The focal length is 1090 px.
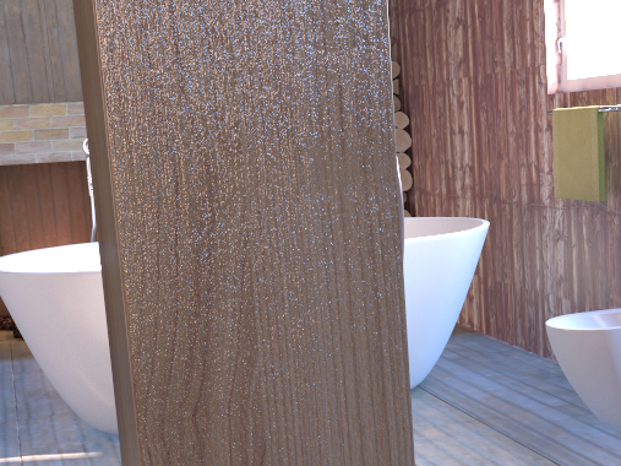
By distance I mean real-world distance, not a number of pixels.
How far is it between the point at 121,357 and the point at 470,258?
130 inches

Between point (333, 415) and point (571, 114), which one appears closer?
point (333, 415)

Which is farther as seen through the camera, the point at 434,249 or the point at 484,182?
the point at 484,182

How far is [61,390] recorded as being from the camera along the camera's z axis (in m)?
4.01

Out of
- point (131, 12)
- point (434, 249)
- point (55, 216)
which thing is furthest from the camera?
point (55, 216)

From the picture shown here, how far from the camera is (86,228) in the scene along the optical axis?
748 centimetres

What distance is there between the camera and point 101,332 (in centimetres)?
376

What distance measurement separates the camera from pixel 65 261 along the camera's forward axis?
4659 millimetres

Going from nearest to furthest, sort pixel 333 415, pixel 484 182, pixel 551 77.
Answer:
pixel 333 415 < pixel 551 77 < pixel 484 182

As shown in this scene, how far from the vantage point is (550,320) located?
12.2ft

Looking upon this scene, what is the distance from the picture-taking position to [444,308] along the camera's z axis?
4.19m

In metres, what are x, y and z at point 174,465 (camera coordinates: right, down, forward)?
(-0.12, 0.21, 0.97)

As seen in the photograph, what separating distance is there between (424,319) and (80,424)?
139 centimetres

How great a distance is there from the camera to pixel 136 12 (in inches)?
36.9

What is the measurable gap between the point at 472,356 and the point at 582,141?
1.26 metres

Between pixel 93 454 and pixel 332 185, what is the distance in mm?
3071

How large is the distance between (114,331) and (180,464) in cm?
18

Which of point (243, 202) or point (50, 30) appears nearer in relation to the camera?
point (243, 202)

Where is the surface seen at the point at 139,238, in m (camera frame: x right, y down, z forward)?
(-0.15, 0.01, 0.95)

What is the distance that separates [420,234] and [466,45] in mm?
1106

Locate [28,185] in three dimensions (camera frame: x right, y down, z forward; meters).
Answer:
(-1.83, -0.30, 7.36)

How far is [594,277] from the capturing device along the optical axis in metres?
4.33

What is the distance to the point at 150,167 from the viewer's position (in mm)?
949
